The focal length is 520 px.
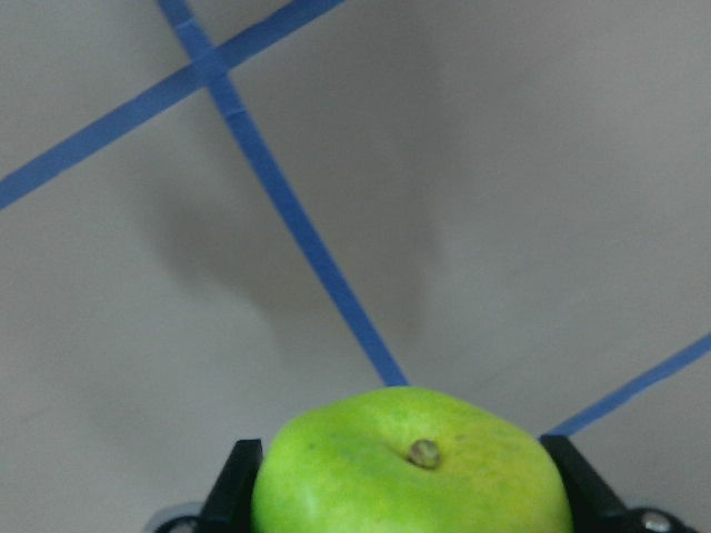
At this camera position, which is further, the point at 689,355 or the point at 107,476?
the point at 689,355

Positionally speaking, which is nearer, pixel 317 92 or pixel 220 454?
pixel 317 92

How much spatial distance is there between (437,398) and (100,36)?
0.605 ft

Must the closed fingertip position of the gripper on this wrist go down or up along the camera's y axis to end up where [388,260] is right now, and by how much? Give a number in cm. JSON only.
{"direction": "up", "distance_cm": 6.1}

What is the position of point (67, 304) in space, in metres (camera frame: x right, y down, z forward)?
(-0.124, 0.015, 0.219)

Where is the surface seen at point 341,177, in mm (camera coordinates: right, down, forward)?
(-7, -40, 222)

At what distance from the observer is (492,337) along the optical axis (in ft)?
0.818

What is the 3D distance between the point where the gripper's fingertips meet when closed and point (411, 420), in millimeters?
11

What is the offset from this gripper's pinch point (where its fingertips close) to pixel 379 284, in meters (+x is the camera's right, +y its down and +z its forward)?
(-0.003, -0.050, 0.075)

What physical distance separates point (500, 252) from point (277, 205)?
0.105 m

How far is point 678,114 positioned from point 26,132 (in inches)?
11.06

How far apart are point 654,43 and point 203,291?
22.8cm

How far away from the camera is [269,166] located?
217 millimetres

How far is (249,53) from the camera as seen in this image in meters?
0.207

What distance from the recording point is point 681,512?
0.291m

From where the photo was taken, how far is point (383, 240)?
0.759 ft

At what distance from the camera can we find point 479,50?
0.717ft

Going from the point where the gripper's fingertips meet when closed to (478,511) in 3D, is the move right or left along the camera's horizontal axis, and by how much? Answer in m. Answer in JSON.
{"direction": "right", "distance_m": 0.018}

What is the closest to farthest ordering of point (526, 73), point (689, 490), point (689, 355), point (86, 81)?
point (86, 81) < point (526, 73) < point (689, 355) < point (689, 490)

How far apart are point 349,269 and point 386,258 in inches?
0.68

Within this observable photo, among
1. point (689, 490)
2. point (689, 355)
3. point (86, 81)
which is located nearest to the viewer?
point (86, 81)

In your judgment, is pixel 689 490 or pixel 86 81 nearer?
pixel 86 81

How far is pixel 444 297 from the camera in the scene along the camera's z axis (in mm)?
241

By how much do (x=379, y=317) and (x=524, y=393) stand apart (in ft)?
0.284

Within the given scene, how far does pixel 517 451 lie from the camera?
152 millimetres

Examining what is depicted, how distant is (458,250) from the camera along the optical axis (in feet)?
0.777

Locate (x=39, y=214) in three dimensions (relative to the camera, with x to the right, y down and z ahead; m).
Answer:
(-0.130, -0.022, 0.209)
